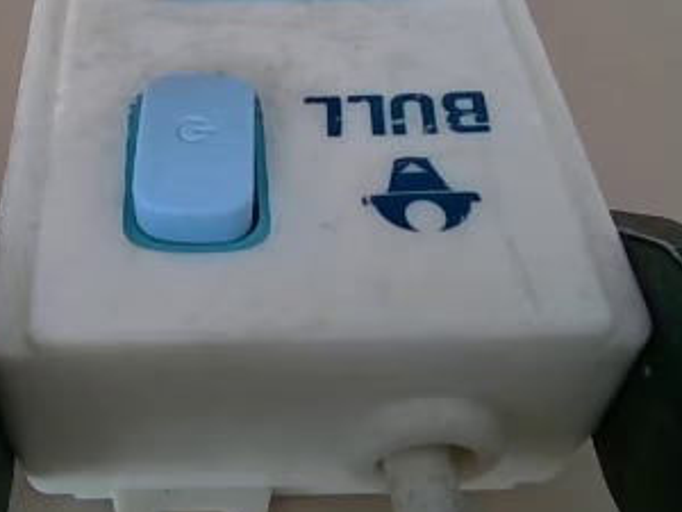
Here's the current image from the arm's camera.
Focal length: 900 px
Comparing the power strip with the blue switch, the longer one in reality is the power strip.
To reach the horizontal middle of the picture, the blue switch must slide right.
